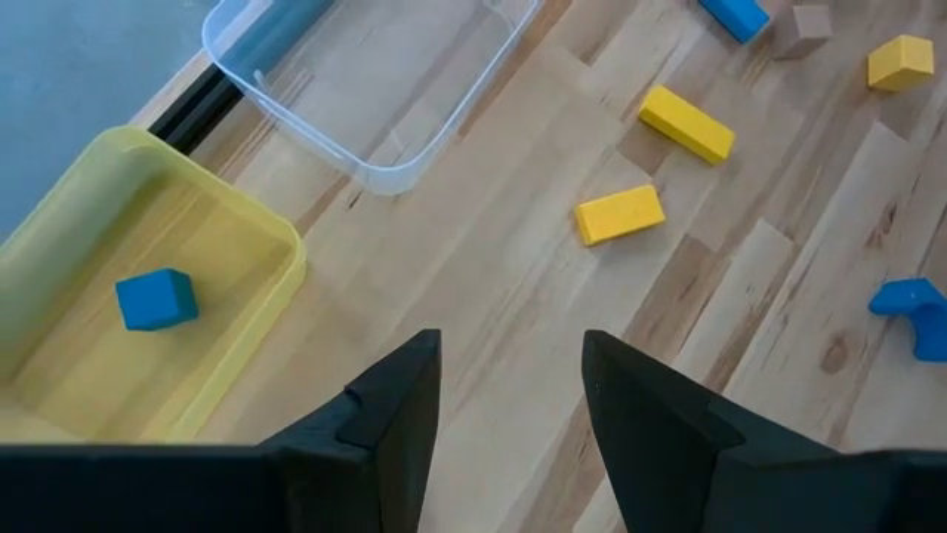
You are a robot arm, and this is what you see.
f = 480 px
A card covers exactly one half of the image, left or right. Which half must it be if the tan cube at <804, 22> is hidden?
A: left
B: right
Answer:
B
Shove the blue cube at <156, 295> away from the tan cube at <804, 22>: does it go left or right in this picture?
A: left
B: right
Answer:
A
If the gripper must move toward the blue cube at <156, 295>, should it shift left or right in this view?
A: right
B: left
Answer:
B
